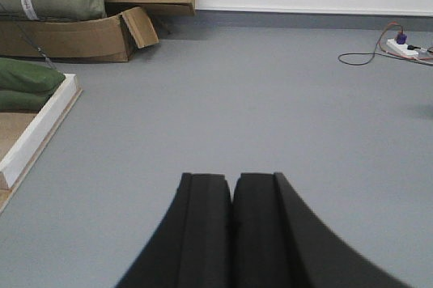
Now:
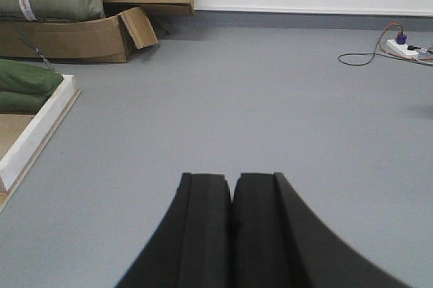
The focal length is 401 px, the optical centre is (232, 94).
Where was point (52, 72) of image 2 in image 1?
[54, 71]
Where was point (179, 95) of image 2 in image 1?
[180, 94]
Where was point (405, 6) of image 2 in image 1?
[405, 6]
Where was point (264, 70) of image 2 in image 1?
[264, 70]
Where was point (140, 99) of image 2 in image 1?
[141, 98]
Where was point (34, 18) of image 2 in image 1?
[36, 17]
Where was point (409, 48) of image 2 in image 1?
[408, 47]
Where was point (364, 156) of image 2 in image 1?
[364, 155]
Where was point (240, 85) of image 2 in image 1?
[241, 84]
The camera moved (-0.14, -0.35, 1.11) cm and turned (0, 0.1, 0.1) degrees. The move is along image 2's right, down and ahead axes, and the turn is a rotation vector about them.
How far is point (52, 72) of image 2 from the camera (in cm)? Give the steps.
Same point in image 1: (54, 71)
Lens distortion: small
Corrected for the turn = (54, 71) rotated by (0, -0.1, -0.1) degrees = (53, 71)
Shift in x = 53 - 52 = 1 px, too small to triangulate
Estimated depth ≈ 173.7 cm
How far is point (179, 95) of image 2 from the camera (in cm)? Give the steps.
Same point in image 1: (180, 94)
Lens distortion: small
Corrected for the turn = (180, 94) rotated by (0, -0.1, -0.1) degrees = (179, 94)
Shift in y = 94 - 95 = -1 px, too small to triangulate
Estimated depth ≈ 188.6 cm
